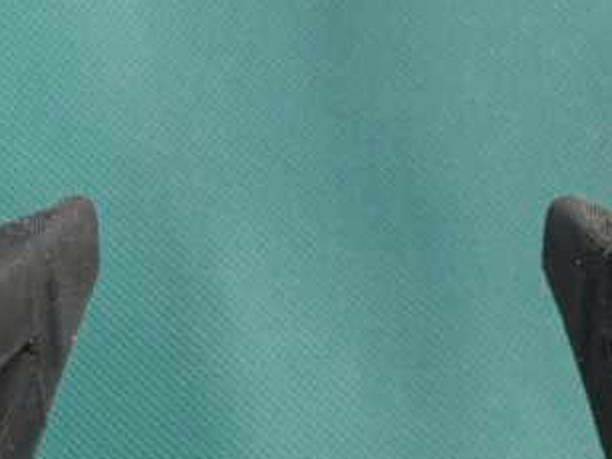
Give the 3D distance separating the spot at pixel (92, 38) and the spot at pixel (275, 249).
Best guess: 5.5 centimeters.
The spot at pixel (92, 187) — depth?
About 24.2 centimeters.
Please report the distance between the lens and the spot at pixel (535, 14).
It's roughly 24.2 centimeters from the lens.
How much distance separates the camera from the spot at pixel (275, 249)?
That's 23.9 centimeters.
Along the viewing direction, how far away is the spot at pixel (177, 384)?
23.6 centimeters or so.
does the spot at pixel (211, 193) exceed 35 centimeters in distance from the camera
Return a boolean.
false
